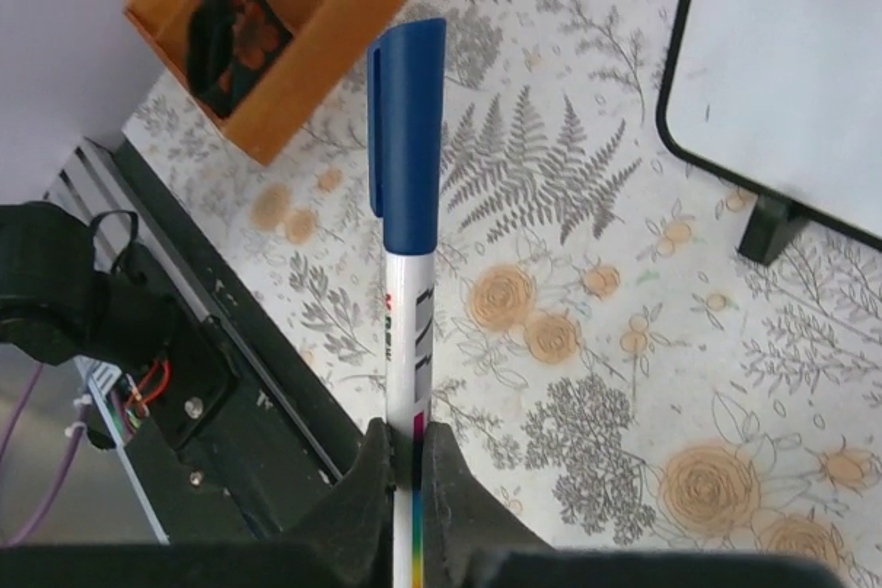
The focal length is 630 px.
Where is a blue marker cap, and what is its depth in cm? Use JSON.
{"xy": [406, 57], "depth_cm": 10.9}
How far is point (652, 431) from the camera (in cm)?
29.6
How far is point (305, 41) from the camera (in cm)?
44.3
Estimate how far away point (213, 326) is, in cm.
46.6
